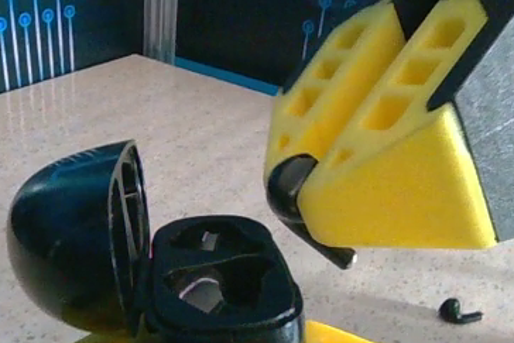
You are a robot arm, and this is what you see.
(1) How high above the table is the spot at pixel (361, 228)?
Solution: approx. 20.3 cm
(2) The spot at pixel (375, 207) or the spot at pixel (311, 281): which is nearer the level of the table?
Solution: the spot at pixel (311, 281)
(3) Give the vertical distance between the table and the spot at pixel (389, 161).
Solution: approx. 22.0 cm
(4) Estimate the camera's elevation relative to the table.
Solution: approx. 27.0 cm
